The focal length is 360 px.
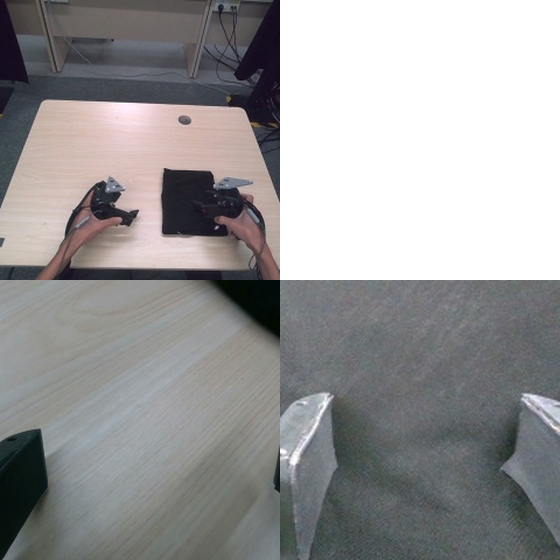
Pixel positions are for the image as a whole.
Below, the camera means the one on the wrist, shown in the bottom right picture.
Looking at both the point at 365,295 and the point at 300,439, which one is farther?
the point at 365,295

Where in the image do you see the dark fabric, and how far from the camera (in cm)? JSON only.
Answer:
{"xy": [414, 304], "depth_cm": 13.1}

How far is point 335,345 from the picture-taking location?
0.126 meters

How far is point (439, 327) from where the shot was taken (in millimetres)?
126

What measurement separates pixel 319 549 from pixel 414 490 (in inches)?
1.12

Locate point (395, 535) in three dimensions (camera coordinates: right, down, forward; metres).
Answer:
(-0.006, 0.030, 0.095)

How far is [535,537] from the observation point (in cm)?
9.3

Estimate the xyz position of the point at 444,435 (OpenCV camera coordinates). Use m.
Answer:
(0.007, 0.004, 0.108)

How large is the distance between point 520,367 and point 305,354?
74mm

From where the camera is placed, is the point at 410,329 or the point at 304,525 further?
the point at 410,329

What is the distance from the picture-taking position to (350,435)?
11.1cm

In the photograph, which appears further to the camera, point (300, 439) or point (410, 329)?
point (410, 329)

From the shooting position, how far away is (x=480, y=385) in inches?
4.54

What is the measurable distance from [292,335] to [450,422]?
2.67 inches

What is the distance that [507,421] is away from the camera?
0.360 ft

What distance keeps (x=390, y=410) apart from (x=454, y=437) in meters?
0.021

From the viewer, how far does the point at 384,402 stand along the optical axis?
11.4 centimetres

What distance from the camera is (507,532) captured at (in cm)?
9.4
